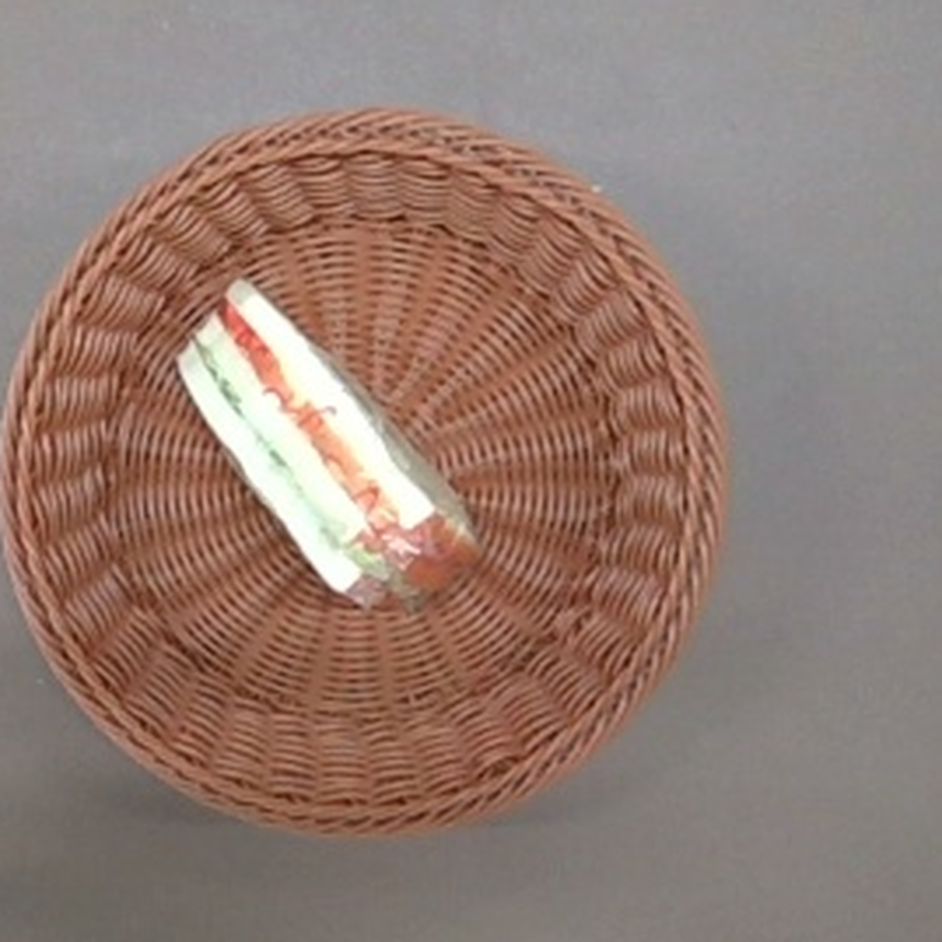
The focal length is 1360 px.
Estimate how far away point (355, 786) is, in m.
0.583
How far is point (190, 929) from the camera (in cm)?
64.4
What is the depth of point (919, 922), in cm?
63.1
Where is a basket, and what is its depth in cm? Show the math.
Position in the image: (117, 576)
Endpoints: (105, 731), (622, 214)
Span in the image = sqrt((622 - 105)^2 + (731 - 214)^2) = 731 px
Actual span ≈ 29.3 cm
Depth = focal length * actual span / span in the image = 1360 * 29.3 / 731 = 54.5 cm
